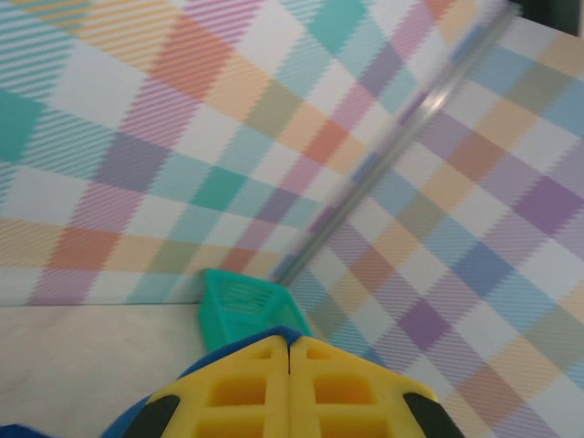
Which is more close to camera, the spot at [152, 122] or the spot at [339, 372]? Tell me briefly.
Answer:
Looks like the spot at [339, 372].
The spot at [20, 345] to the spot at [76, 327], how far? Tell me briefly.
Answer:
Around 87 millimeters, point to point.
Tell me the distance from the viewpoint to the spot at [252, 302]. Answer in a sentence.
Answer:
I'd estimate 917 millimeters.
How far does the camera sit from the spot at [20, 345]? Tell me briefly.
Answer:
Around 523 millimeters.
